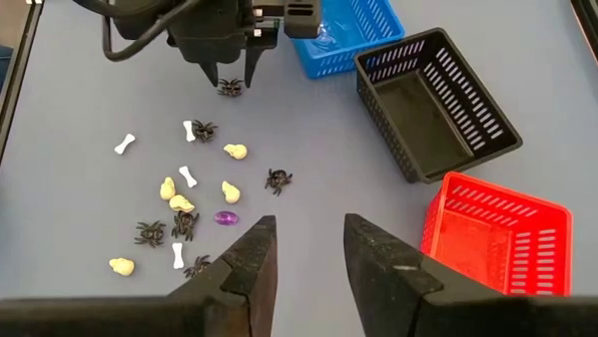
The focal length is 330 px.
lateral correction for the red basket at (497, 232) = right
lateral correction for the small purple trinket at (225, 217) = left
depth of the small purple trinket at (225, 217) = 0.335 metres
end effector to the red basket at (497, 232) axial = 0.198 metres
